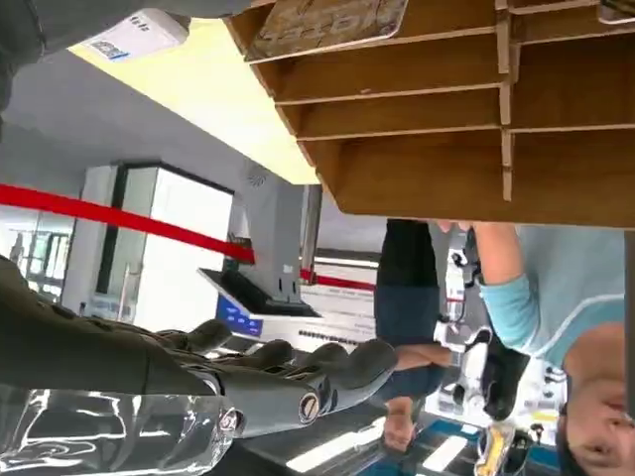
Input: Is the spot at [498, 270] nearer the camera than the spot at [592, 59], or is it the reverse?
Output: The spot at [592, 59].
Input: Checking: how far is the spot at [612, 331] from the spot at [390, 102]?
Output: 76.2 cm.
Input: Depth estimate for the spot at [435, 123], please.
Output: 20.3 cm.
